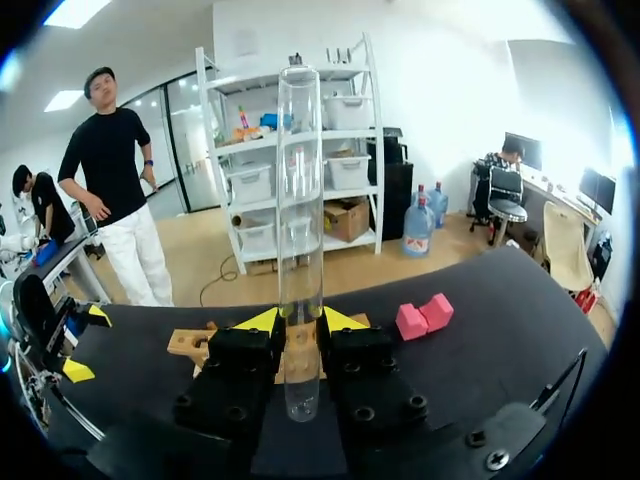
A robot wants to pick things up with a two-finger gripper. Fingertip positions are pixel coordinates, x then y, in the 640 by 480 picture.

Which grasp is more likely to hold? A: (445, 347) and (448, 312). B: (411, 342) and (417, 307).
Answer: B

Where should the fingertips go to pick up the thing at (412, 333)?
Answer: [[419, 305], [434, 334]]

